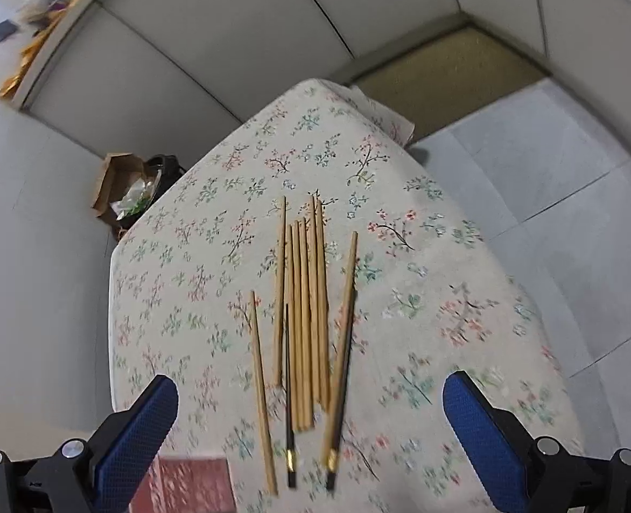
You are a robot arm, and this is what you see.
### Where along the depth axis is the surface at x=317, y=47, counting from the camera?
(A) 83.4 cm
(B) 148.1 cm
(A) 83.4 cm

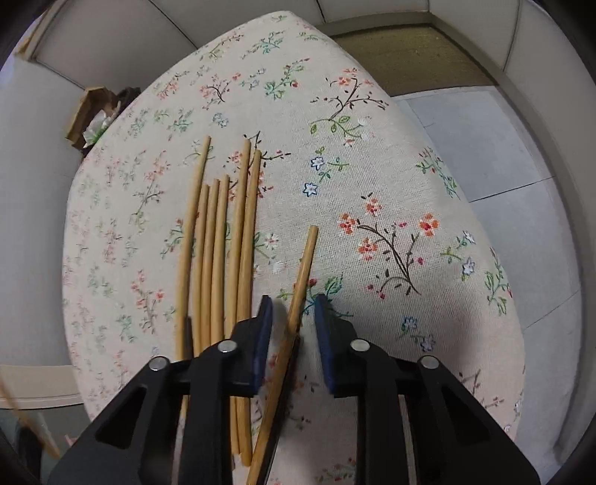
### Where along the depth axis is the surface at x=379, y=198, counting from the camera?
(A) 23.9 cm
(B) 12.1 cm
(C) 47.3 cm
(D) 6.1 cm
(B) 12.1 cm

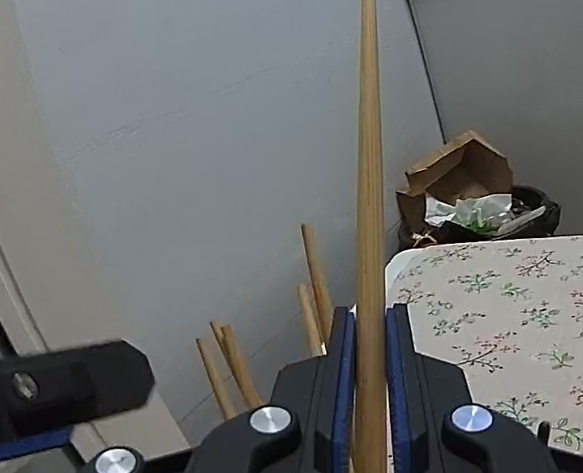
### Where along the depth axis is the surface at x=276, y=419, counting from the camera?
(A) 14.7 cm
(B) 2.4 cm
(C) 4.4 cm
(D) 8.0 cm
(D) 8.0 cm

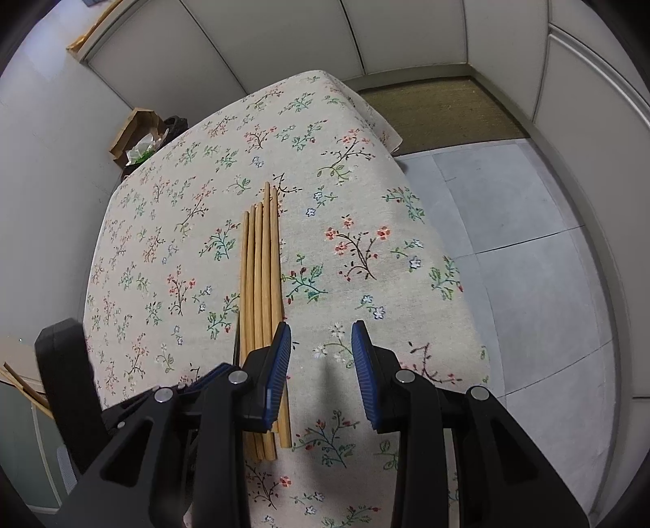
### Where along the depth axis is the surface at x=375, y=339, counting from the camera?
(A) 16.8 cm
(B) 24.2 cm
(A) 16.8 cm

